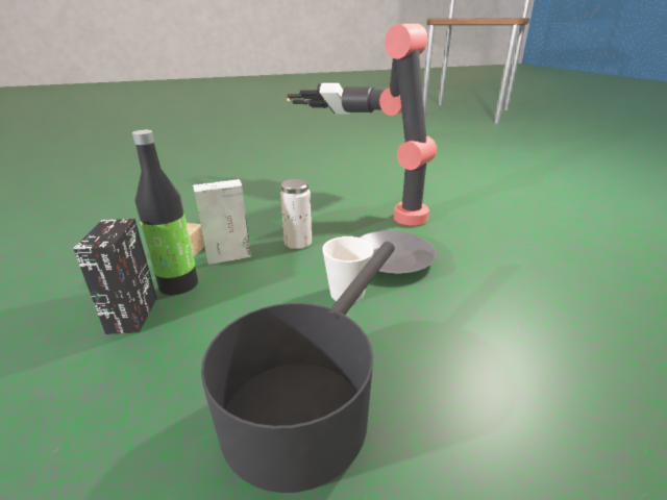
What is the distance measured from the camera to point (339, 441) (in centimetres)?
43.3

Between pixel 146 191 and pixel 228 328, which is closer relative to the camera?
pixel 228 328

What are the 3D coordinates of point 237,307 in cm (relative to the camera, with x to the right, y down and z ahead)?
(-17.7, 10.6, 74.1)

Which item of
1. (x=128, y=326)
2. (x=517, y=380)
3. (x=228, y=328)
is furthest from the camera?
(x=128, y=326)

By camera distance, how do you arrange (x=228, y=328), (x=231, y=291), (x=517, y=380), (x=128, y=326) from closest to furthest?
(x=228, y=328) → (x=517, y=380) → (x=128, y=326) → (x=231, y=291)

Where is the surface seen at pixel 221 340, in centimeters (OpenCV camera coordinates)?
(-14.3, 11.5, 51.4)

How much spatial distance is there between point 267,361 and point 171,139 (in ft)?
4.959

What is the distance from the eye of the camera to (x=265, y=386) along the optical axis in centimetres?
57.6

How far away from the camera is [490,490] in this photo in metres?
0.452

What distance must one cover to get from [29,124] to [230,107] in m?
1.033

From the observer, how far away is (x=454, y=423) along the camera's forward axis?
1.727ft

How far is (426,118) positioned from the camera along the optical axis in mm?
2141

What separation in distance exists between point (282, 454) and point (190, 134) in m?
1.742

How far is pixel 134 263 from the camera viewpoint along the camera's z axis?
0.677 m

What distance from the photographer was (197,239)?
90.9 centimetres

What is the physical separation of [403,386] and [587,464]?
9.08 inches

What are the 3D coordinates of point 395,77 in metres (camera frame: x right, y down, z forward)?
(0.146, -0.406, 0.951)

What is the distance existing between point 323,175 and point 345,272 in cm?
72.6

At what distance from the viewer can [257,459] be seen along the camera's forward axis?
0.424m

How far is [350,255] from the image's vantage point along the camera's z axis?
2.553 feet

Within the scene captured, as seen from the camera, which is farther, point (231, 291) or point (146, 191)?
point (231, 291)

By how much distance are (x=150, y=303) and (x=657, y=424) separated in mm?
792
